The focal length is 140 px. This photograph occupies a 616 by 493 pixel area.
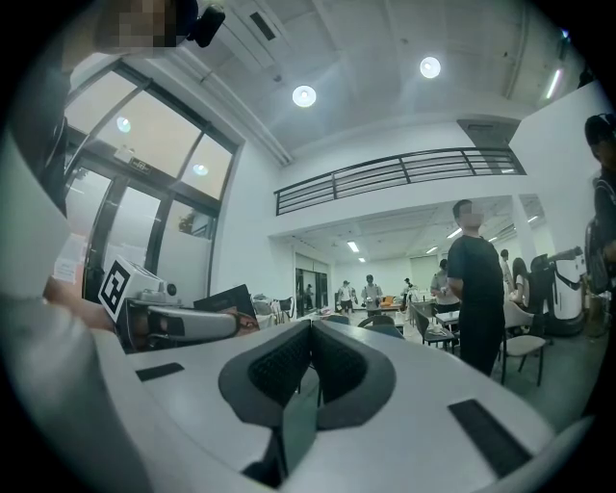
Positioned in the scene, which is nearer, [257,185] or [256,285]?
[256,285]

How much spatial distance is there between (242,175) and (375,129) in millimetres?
3891

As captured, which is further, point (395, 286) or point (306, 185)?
point (395, 286)

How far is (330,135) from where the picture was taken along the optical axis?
3.66 metres

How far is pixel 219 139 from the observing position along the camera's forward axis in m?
2.87

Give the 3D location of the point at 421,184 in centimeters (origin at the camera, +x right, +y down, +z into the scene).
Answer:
(220.3, -124.0, 234.7)

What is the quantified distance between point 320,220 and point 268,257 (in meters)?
1.58

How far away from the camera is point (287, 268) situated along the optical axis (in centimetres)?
414.0

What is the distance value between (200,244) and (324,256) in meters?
4.98

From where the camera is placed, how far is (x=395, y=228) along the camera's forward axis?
384.0cm

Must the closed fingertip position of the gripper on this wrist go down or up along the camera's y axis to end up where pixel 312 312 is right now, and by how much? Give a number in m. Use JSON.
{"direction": "down", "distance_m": 2.595}

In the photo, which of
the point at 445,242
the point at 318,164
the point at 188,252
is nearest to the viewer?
the point at 188,252

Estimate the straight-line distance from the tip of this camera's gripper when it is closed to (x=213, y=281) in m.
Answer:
2.91

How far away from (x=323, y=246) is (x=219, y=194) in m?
3.87

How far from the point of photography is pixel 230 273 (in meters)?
2.54

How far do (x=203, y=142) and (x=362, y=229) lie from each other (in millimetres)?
4642

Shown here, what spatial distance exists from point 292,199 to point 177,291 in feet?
10.74

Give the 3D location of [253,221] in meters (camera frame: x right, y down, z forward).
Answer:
(-1.309, -0.578, 3.231)

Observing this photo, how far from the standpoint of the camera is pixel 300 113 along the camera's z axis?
119.37 inches

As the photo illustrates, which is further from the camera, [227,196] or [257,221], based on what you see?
[257,221]

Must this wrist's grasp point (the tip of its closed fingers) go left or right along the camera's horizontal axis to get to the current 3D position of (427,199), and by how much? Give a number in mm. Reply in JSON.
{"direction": "right", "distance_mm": 2240}

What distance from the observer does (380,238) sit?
4.61 meters

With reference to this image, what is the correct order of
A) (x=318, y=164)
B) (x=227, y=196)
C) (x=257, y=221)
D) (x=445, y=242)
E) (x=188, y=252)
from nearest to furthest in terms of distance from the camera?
(x=188, y=252)
(x=227, y=196)
(x=257, y=221)
(x=318, y=164)
(x=445, y=242)

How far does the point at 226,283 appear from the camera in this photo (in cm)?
243.2

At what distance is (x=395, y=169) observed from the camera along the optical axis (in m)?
2.83

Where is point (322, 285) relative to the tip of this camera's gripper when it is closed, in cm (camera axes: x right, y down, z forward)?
(57.4, 164.5, 613.9)

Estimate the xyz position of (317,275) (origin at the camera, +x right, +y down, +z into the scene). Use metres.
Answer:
(0.310, 1.258, 6.214)
